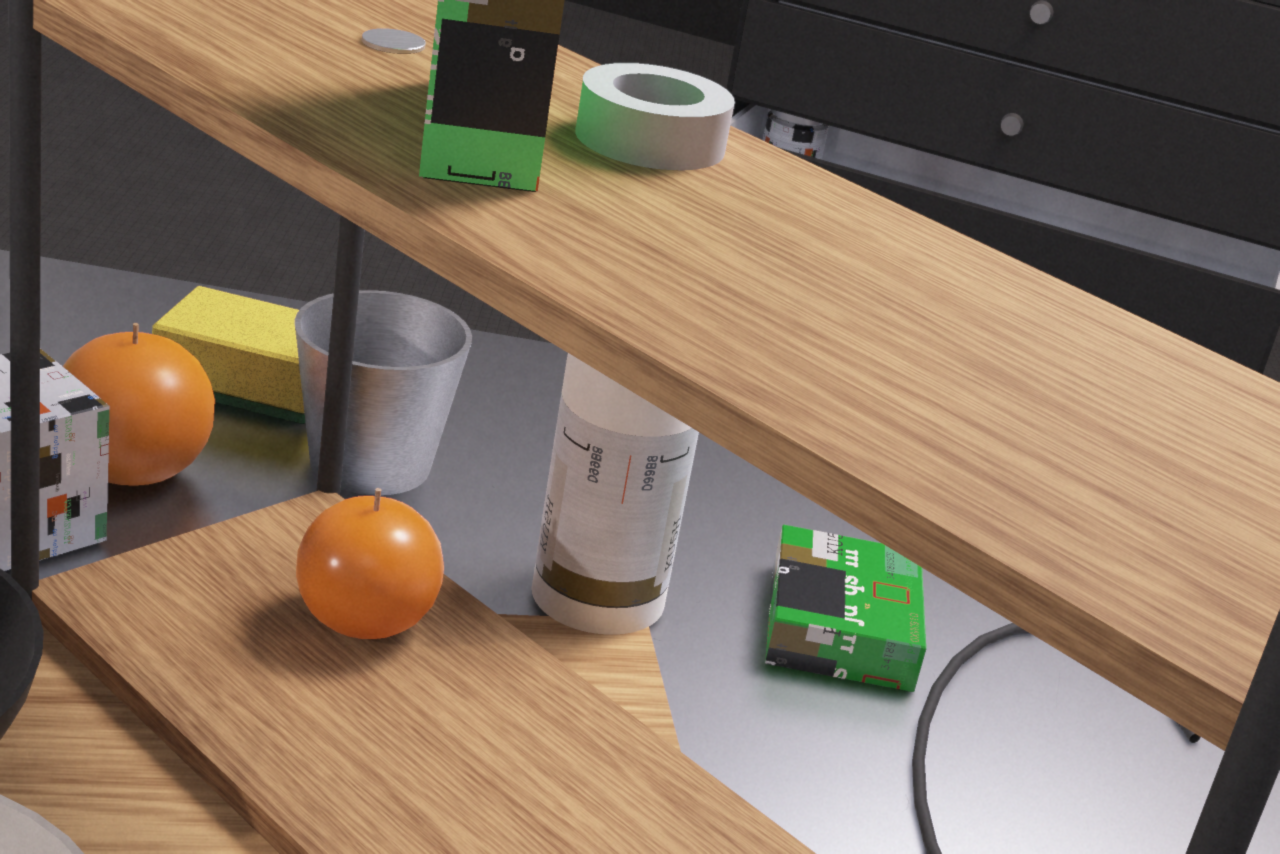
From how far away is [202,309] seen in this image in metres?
1.011

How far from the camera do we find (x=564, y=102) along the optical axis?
66.5 cm

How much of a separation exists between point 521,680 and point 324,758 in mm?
101

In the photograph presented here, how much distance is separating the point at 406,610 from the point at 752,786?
165 millimetres

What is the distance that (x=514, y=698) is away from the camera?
788 mm

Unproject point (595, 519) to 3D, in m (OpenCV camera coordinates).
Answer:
(-0.020, 0.042, 0.834)

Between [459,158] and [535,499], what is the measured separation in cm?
40.6

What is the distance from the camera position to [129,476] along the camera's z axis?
2.920 ft

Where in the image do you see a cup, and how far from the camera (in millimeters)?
[381,396], 904 millimeters

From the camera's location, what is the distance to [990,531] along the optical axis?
1.442 feet

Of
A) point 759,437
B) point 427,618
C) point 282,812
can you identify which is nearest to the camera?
point 759,437

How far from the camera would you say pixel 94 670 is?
0.777m

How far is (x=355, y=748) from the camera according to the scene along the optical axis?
0.743 metres

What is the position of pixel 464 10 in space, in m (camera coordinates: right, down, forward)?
(-0.052, -0.125, 0.554)

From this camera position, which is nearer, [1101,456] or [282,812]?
[1101,456]

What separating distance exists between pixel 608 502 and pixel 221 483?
8.67 inches

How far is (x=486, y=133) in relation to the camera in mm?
573

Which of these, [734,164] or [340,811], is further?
[340,811]

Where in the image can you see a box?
[846,609]
